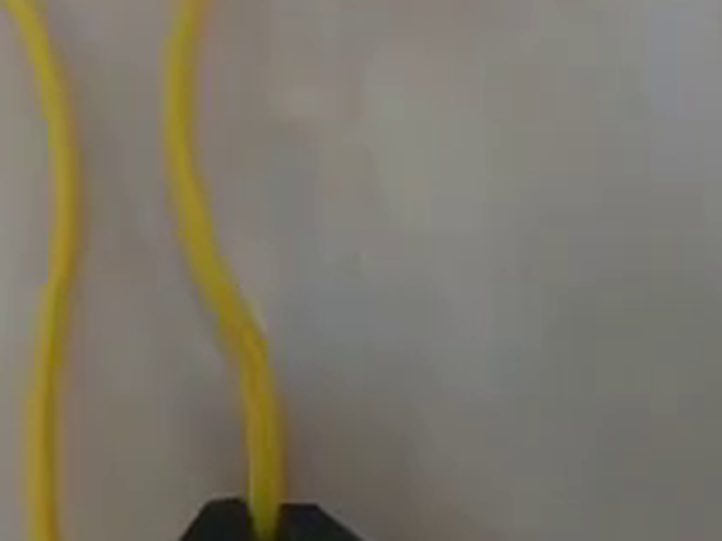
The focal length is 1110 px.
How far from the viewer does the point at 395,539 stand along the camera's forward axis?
0.340 ft

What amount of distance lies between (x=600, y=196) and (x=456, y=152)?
0.014 metres

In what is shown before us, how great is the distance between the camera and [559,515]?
0.345ft

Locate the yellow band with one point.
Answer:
(183, 145)

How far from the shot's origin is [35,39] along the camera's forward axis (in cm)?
10.6

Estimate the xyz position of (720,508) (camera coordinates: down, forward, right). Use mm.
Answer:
(22, 107, 32)

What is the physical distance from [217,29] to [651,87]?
1.66 inches

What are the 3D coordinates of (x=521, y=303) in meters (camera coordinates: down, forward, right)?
(0.003, 0.109, 0.015)

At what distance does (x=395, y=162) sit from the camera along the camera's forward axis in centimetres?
11.0

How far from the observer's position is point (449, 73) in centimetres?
11.2

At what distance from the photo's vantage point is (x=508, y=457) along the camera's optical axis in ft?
0.348

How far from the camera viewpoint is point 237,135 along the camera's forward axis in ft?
0.354

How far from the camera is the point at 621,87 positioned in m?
0.114
